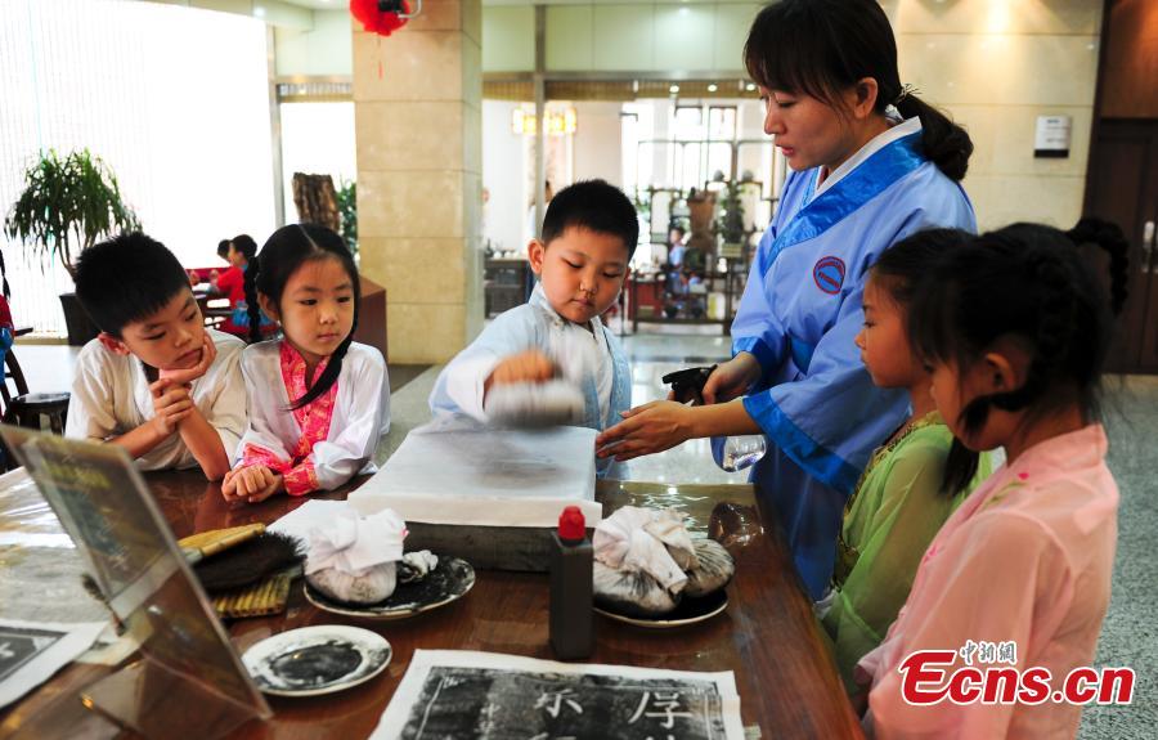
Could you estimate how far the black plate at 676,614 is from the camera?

1.38 m.

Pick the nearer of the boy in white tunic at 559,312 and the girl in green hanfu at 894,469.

The girl in green hanfu.

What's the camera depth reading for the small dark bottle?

1.29 m.

